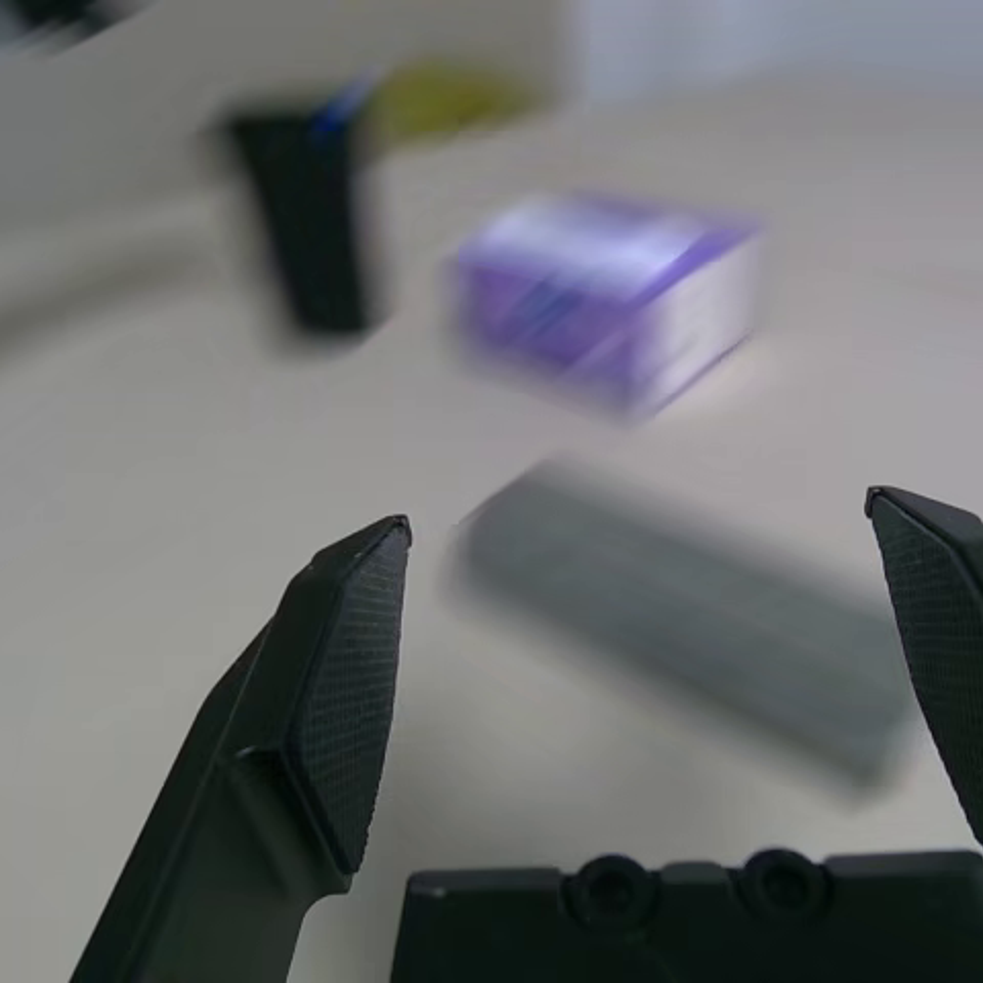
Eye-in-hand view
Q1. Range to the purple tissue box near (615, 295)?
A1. 0.357m

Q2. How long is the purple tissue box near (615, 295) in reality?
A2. 0.155m

